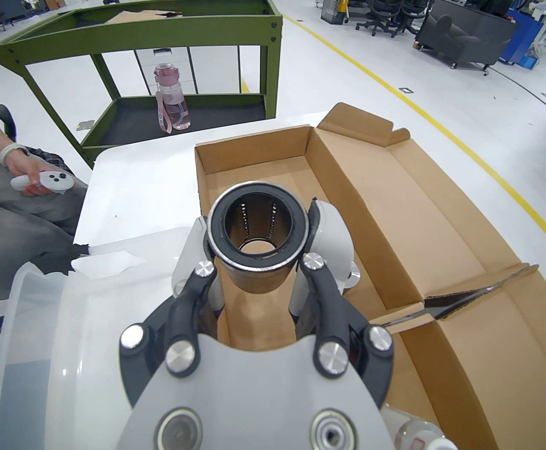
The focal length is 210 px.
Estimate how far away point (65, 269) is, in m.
0.216
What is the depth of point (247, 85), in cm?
190.5
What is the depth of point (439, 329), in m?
0.185
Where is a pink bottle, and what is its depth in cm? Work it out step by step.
Position in the image: (169, 96)
Edges: (157, 100), (183, 94)
Span in pixels = √((183 - 157)² + (100 - 94)²) = 27 px
Physical span ≈ 9.0 cm
Depth = focal length · physical span / span in pixels = 210 · 9.0 / 27 = 70.0 cm
